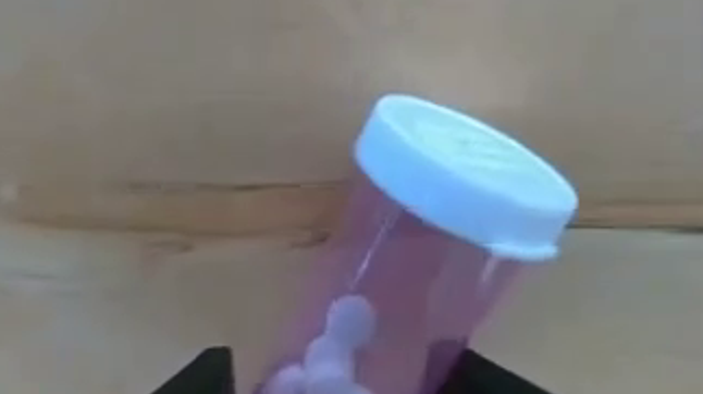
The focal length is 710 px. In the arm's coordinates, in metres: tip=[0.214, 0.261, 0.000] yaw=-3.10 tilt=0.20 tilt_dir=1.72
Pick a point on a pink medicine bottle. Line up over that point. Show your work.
Pink medicine bottle: pixel (379, 331)
Spot straight below the gripper: (345, 373)
Gap right in the image ≈ 0.004 m
Gap up in the image ≈ 0.014 m
Image right, in the arm's axes = (cos(yaw), sin(yaw)) = (cos(-3.10), sin(-3.10)) = (-0.999, -0.042)
Image up, in the arm's axes = (-sin(yaw), cos(yaw)) = (0.042, -0.999)
Move = gap right × image right + gap up × image up = 0.004 × (-0.999, -0.042) + 0.014 × (0.042, -0.999) = (-0.003, -0.014) m
New position = tip + move = (0.214, 0.261) + (-0.003, -0.014) = (0.211, 0.247) m
Length of the move = √((-0.003)² + (-0.014)²) = 0.014 m
Lined up before the move (within 0.02 m)? 0.014 < 0.02, so yes
